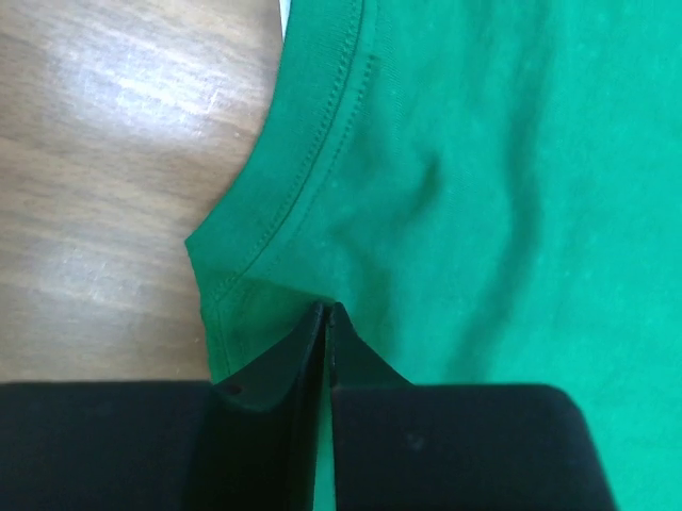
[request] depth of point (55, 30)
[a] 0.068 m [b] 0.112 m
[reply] b
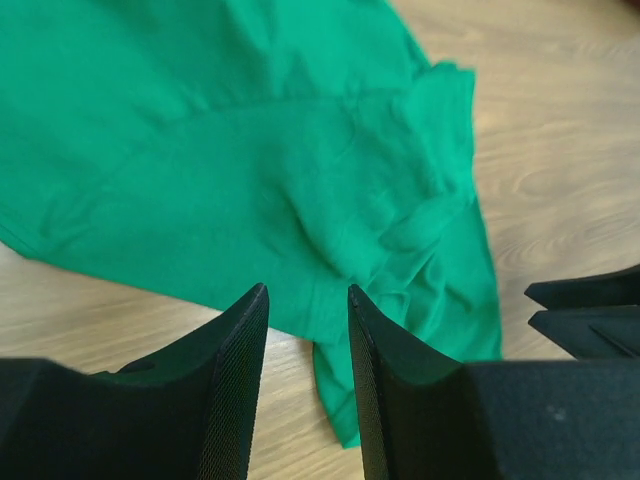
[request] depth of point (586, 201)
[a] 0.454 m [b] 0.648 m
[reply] a
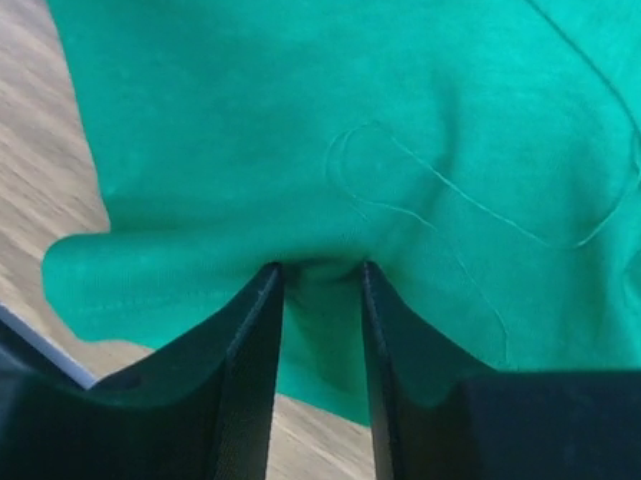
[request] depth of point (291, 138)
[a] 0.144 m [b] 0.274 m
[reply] a
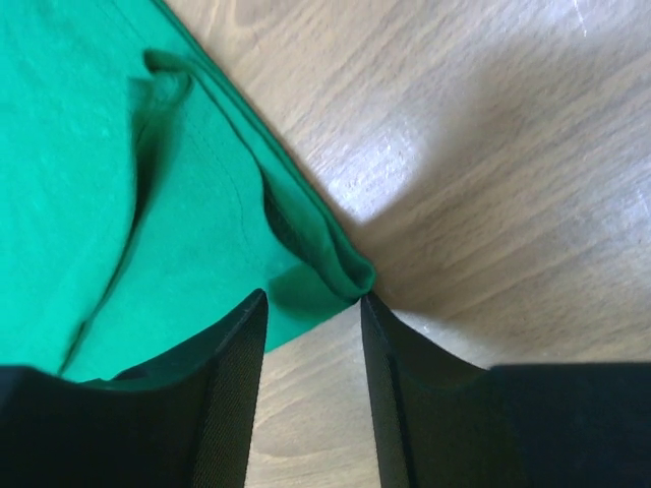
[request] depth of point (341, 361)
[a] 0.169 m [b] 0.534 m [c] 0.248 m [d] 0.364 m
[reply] a
